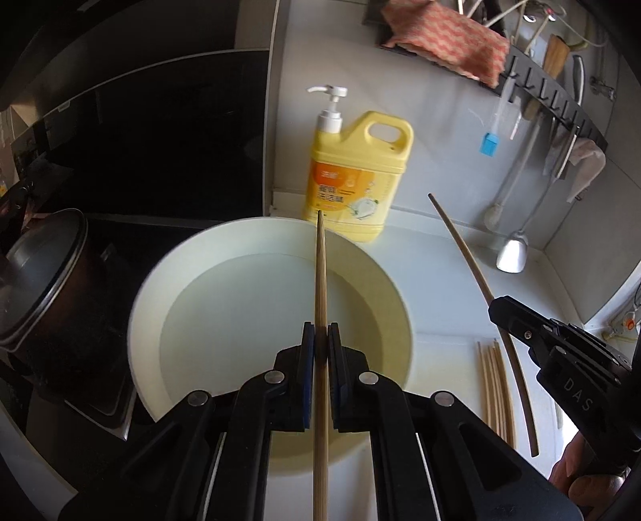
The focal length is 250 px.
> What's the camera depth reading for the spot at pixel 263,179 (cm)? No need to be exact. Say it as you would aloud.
thirty-five centimetres
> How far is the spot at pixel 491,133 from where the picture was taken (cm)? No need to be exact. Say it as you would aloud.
twenty-seven centimetres
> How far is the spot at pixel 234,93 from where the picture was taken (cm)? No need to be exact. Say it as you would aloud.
twenty-five centimetres
